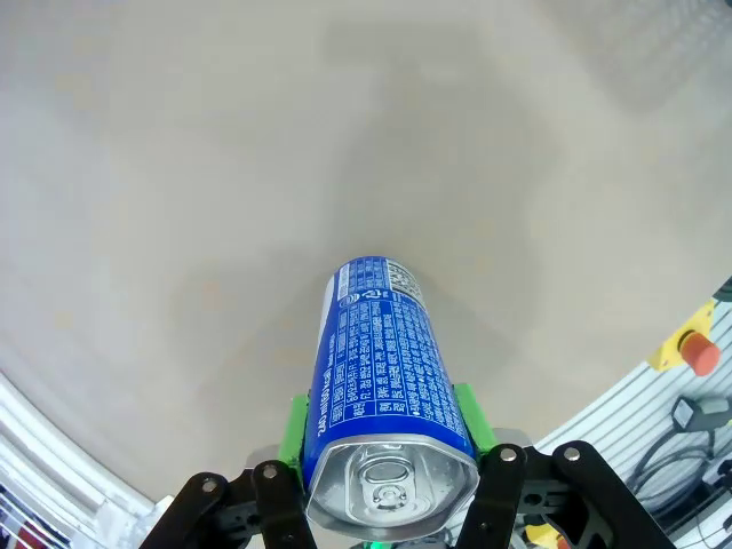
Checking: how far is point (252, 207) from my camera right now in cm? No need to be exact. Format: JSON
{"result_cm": 22}
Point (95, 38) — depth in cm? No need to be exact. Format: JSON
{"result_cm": 17}
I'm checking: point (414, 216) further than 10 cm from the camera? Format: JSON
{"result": true}
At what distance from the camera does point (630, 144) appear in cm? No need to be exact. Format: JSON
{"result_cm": 20}
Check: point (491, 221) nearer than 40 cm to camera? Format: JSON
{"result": true}
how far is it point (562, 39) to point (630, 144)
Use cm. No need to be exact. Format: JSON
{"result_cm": 8}
